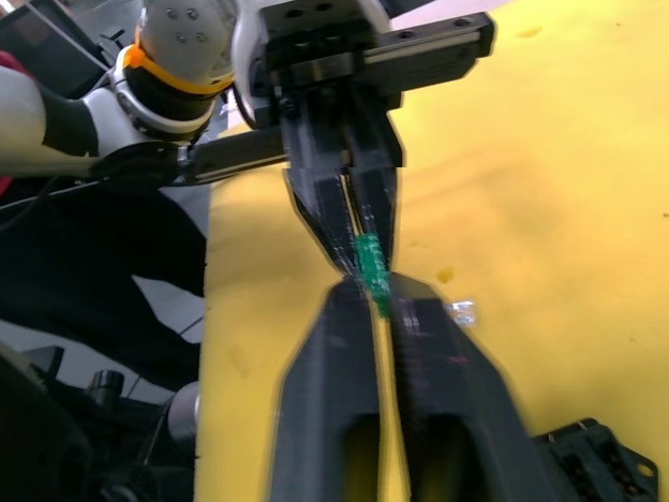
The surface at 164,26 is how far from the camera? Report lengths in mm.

213 mm

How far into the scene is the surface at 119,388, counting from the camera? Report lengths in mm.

540 mm

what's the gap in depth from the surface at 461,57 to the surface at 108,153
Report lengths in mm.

128 mm

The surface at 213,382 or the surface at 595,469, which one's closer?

the surface at 595,469

